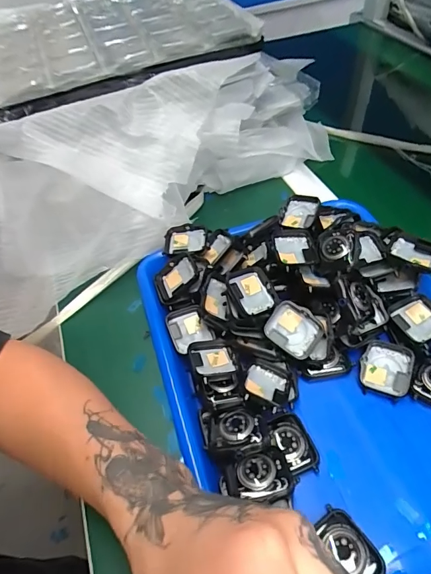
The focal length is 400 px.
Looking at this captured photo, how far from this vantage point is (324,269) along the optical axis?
0.35m

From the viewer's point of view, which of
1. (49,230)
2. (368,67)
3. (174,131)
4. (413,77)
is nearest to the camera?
(174,131)

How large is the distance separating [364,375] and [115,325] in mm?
244

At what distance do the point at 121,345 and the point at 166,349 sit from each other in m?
0.10

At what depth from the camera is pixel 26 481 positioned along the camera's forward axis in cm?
95.7

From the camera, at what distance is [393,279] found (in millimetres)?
348

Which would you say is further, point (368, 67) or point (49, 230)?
point (368, 67)

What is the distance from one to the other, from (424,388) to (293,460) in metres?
0.12

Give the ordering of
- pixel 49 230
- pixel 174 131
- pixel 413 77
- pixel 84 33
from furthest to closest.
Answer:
pixel 413 77 > pixel 84 33 > pixel 49 230 > pixel 174 131

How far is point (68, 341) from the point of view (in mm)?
418

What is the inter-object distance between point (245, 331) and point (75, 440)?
154 millimetres

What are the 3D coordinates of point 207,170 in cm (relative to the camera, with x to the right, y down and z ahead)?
(-0.9, -14.0, 47.6)

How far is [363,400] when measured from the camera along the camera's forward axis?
317 mm

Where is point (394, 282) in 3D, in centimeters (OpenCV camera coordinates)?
(15.9, -0.4, 35.3)

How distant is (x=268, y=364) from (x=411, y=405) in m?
0.11

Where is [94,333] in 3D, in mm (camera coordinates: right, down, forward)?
(-124, 48, 419)

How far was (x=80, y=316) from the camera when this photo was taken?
16.07 inches

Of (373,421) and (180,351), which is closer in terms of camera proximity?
(373,421)

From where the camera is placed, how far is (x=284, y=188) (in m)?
0.52

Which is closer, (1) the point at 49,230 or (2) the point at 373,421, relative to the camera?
(2) the point at 373,421

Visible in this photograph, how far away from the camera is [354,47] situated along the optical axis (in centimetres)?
86.1

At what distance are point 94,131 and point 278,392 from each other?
11.57 inches

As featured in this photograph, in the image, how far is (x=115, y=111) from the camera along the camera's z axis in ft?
1.26
